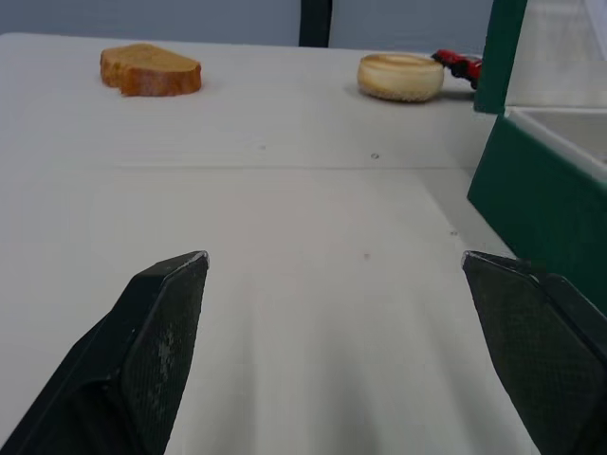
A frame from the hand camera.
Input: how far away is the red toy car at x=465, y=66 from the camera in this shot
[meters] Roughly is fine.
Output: 0.39 meters
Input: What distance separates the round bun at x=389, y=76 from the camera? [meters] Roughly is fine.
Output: 0.38 meters
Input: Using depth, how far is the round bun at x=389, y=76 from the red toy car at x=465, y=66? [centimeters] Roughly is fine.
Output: 9 centimeters
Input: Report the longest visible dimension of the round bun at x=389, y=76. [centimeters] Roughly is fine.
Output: 9 centimeters
